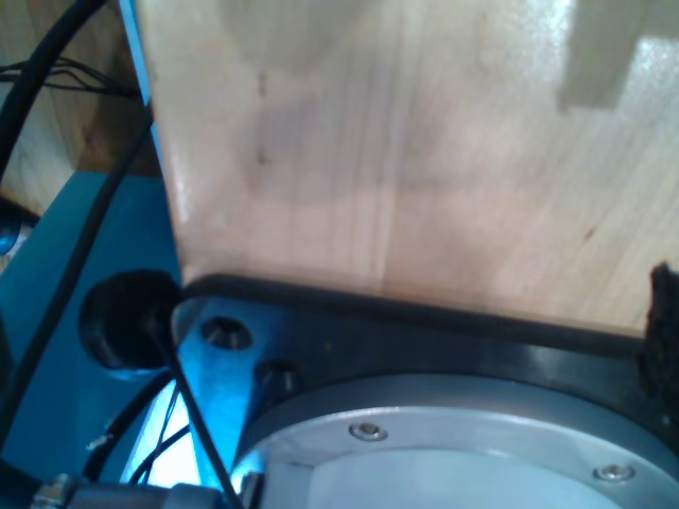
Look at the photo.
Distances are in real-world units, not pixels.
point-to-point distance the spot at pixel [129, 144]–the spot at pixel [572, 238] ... 41.9 inches
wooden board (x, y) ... [403, 148]
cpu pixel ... Not found
